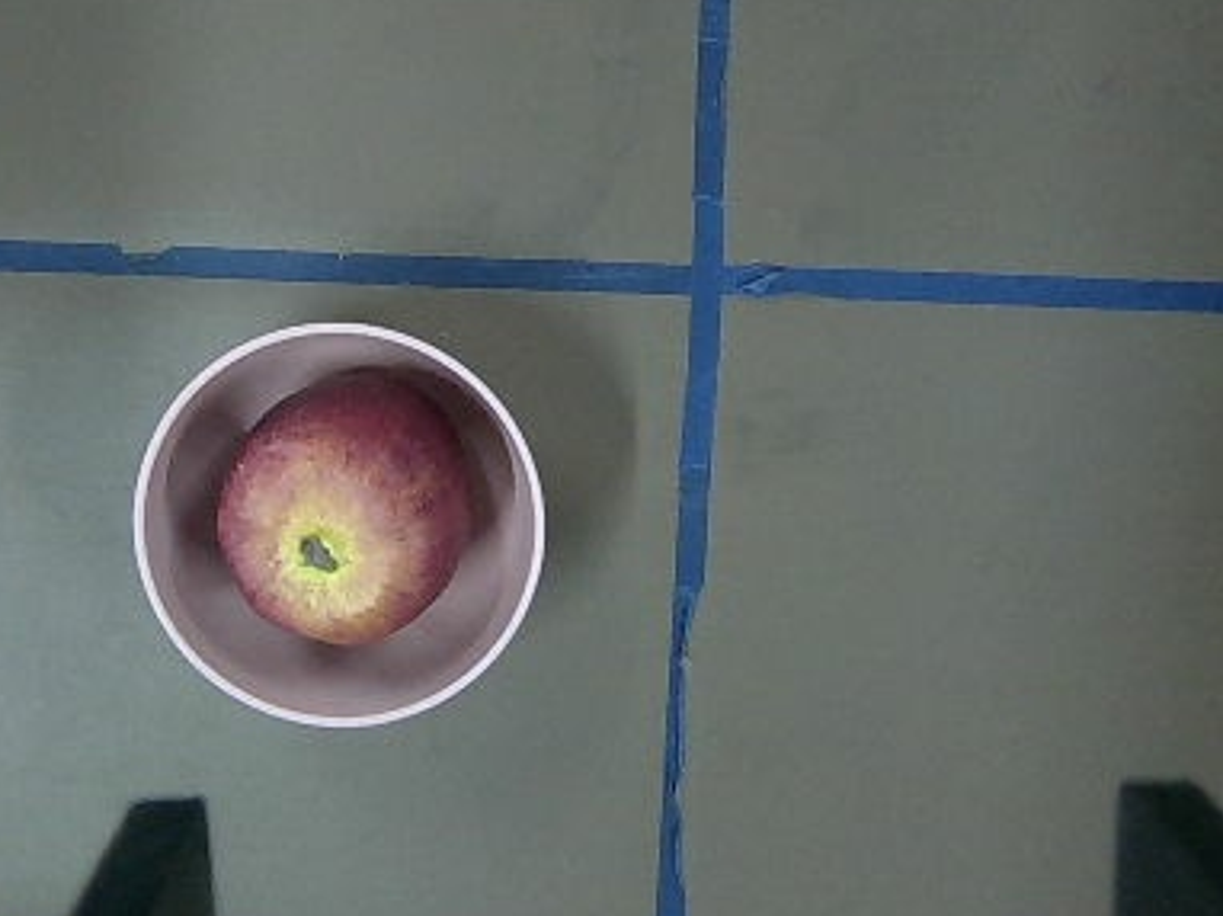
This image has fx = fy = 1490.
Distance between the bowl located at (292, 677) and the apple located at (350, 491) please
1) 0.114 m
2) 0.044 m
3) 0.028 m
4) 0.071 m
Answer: 4
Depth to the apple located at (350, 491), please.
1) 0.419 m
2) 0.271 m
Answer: 1
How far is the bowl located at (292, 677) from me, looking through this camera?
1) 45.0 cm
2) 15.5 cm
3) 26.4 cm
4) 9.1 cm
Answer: 1
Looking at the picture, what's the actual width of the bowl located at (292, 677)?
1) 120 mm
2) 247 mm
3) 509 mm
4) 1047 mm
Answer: 1
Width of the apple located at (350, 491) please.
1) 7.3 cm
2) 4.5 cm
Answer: 1
